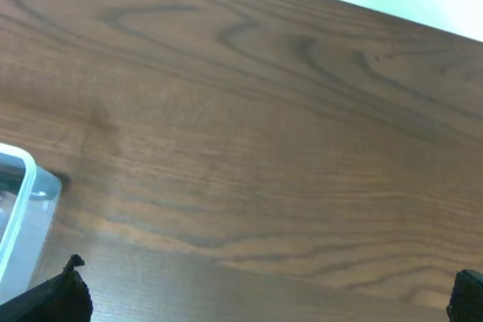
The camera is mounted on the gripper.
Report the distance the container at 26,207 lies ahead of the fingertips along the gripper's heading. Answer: Around 7.4 inches to go.
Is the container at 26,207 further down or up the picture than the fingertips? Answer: The container at 26,207 is further up in the picture.
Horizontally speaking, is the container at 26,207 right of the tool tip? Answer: no
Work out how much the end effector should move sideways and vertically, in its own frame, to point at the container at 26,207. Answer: Go 7.7 inches left and 3.5 inches down.
